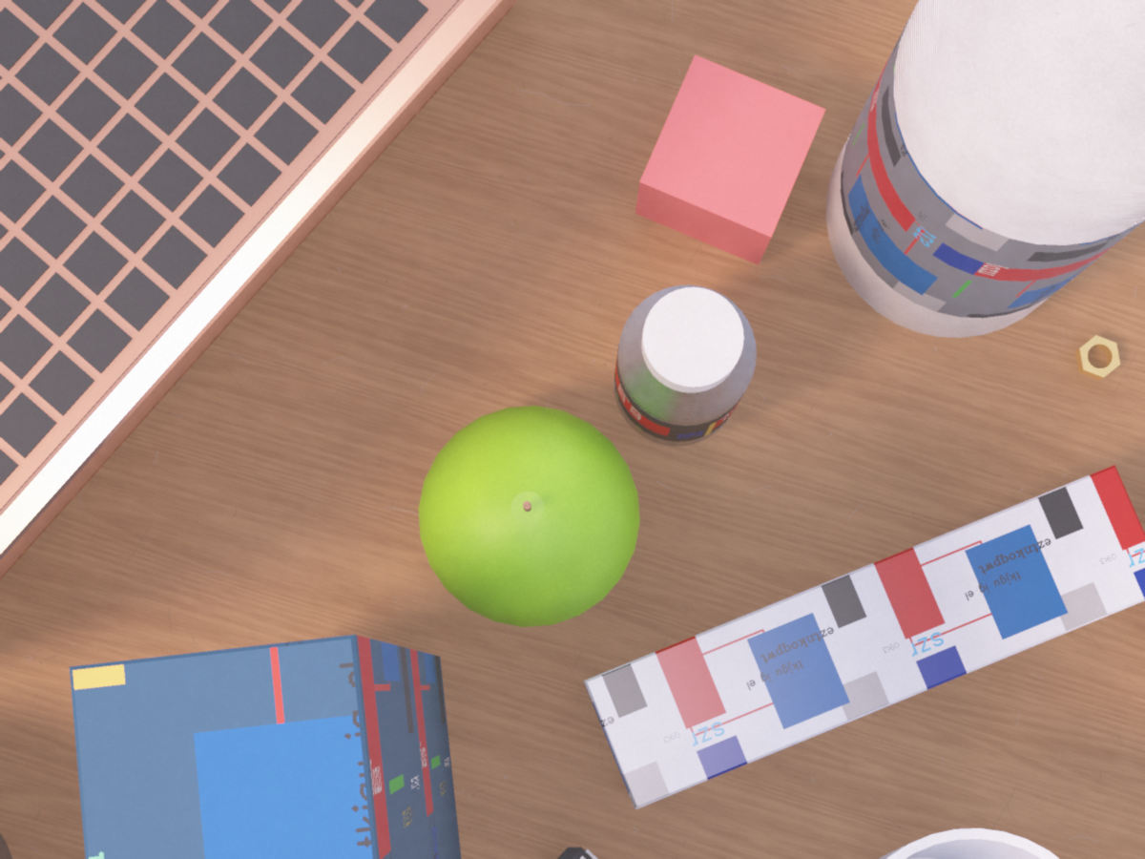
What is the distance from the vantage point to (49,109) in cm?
73.4

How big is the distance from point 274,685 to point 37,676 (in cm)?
32.0

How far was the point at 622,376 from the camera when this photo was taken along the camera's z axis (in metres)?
0.67

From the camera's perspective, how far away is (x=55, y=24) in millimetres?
738

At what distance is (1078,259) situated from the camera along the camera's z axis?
2.007ft

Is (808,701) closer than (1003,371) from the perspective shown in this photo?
Yes

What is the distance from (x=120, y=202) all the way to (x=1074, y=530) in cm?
33.7

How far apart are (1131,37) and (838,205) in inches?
9.56

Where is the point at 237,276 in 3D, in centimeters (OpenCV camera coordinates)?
(-8.4, -3.8, 53.3)

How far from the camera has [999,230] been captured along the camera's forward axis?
58.1 cm

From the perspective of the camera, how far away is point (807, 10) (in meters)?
0.75

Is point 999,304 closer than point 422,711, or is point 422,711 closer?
point 422,711

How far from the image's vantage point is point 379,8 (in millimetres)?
738

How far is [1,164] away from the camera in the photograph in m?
0.73

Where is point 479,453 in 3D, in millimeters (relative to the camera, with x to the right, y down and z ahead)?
(-29, 8, 672)

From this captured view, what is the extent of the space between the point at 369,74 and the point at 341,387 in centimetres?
10.8

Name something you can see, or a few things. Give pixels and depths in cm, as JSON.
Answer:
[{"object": "nut", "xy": [1109, 351], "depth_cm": 73.3}, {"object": "cube", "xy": [727, 159], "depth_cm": 69.8}]
